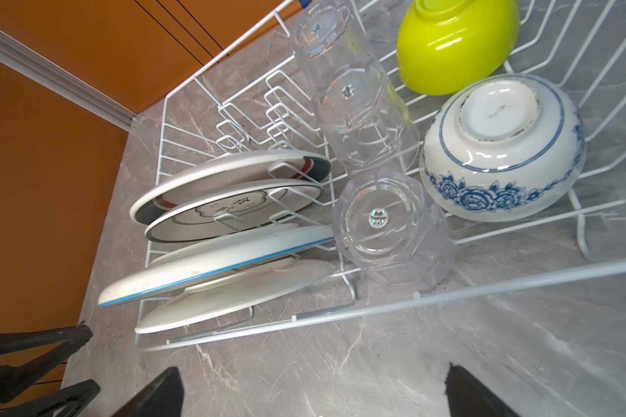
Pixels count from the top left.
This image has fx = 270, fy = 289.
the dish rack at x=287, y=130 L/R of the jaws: Left
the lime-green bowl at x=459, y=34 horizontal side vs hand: Right
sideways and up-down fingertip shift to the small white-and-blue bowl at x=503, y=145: Right by 12.1 cm, up by 5.6 cm
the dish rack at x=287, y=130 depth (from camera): 41.2 cm
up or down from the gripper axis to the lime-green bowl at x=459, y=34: Up
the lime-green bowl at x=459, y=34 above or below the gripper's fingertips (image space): Above
